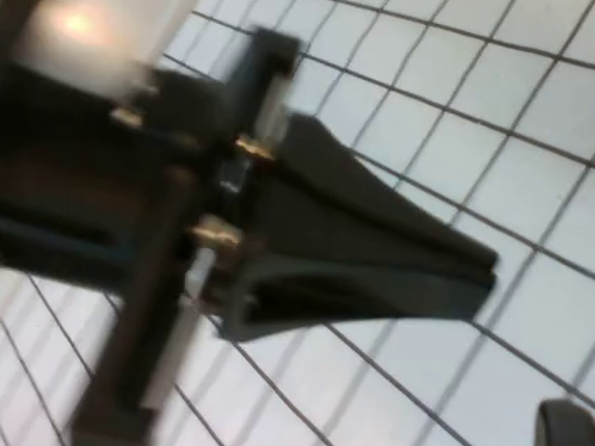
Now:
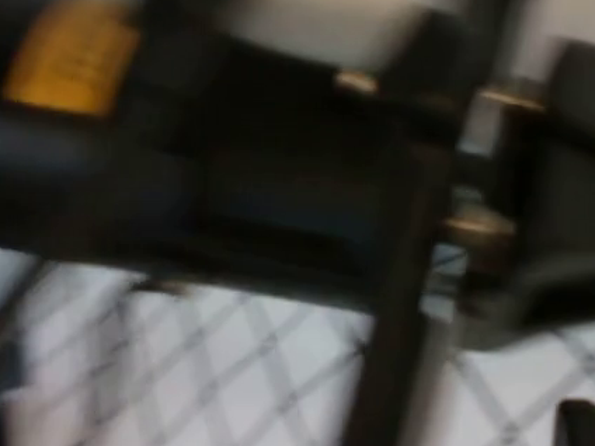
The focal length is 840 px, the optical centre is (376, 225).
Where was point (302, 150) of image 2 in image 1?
moved
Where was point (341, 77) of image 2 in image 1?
moved
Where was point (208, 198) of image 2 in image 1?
moved
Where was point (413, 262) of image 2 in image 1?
moved
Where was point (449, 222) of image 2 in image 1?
moved
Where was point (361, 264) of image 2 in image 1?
moved
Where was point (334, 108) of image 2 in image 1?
moved
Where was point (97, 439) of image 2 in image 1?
out of view
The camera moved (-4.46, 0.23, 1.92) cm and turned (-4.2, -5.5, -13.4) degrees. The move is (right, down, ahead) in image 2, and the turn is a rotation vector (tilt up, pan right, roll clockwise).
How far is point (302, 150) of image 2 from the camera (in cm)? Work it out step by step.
In image 1: it moved, so can't triangulate
Depth by eye: about 16.3 cm
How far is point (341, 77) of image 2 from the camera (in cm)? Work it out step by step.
In image 1: it moved, so can't triangulate
Depth by eye: about 16.7 cm
